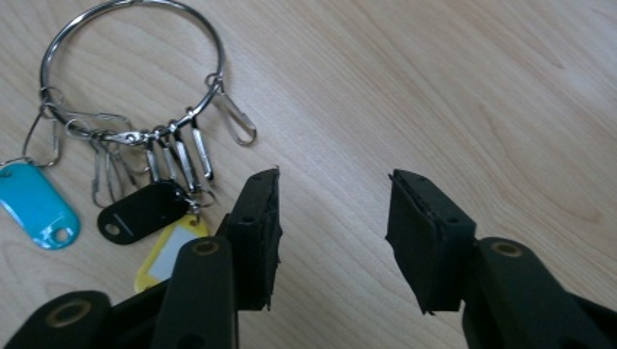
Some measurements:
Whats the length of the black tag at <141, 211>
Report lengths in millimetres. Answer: 43 millimetres
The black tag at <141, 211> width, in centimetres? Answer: 2.0 centimetres
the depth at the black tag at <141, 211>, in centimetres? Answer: 15.4 centimetres
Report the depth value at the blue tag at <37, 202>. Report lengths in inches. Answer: 5.9 inches
